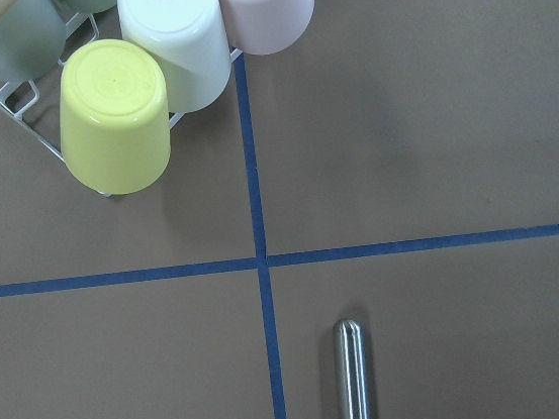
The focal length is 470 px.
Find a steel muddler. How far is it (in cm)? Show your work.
Pixel: (353, 403)
Endpoints: (341, 402), (369, 400)
Size in the image = √((369 − 341)² + (402 − 400)²) = 28 px
Physical size ≈ 2.3 cm
Distance from the camera = focal length × physical size / size in the image = 470 × 2.3 / 28 = 38.6 cm
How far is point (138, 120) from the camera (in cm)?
26.2
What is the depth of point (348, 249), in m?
0.409
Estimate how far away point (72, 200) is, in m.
0.411
